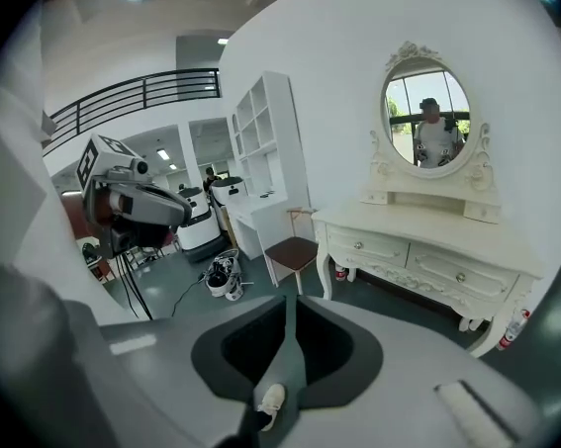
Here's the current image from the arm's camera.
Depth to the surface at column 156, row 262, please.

279.6 cm

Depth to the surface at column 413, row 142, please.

63.2 cm

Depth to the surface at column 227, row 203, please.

227.5 cm

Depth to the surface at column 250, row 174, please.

202.0 cm

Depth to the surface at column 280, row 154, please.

129.2 cm

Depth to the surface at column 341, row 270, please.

131.7 cm

